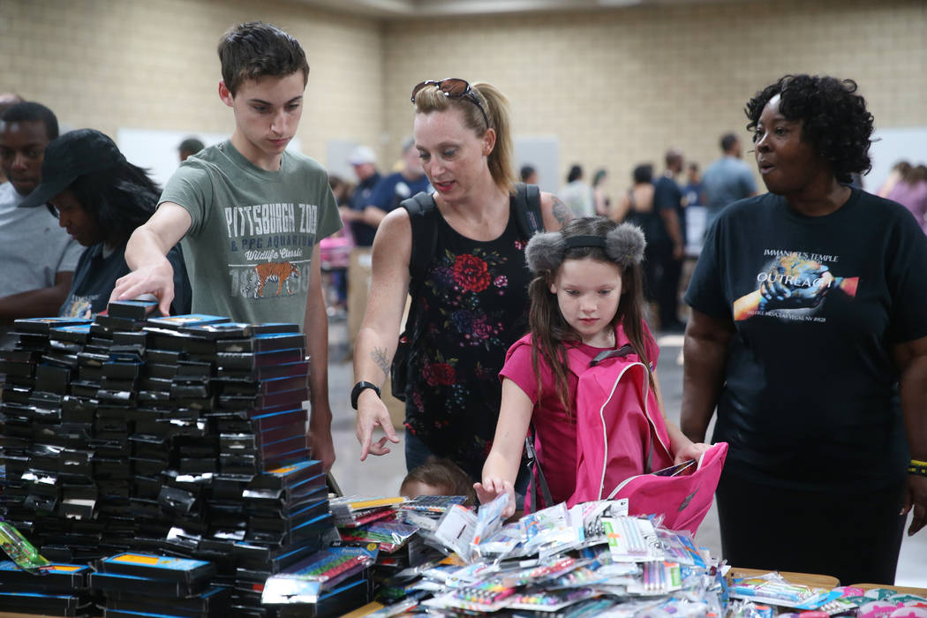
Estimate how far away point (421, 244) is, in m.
2.473
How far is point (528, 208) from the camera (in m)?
2.537
